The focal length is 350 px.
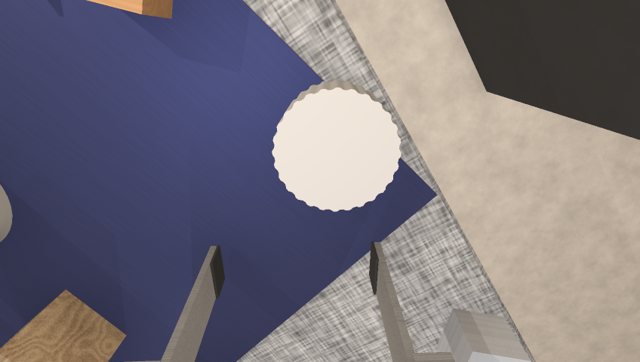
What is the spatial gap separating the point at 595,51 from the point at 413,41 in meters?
0.51

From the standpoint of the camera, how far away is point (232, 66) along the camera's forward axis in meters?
0.16

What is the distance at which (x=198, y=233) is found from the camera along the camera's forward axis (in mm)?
191

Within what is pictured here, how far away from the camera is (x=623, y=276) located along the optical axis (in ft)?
3.85

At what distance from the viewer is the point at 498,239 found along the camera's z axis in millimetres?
1136

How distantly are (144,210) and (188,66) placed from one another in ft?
0.27

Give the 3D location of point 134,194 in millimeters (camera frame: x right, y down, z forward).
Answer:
(-98, 7, 184)

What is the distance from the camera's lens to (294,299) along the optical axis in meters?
0.21

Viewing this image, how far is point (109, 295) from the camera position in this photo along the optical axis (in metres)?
0.21

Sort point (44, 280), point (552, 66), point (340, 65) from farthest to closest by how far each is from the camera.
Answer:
point (552, 66), point (44, 280), point (340, 65)

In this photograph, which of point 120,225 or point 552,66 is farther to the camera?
point 552,66

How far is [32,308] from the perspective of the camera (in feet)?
0.70

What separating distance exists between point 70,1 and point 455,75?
95.6 centimetres

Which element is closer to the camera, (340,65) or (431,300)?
(340,65)

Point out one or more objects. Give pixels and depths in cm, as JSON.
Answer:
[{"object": "cap", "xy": [336, 146], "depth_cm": 14.1}, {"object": "cube", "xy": [64, 335], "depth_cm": 19.3}, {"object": "block", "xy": [480, 338], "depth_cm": 18.9}]

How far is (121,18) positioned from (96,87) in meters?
0.03

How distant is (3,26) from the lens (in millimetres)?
155

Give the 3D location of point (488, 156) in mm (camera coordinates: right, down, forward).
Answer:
(500, -73, 1034)
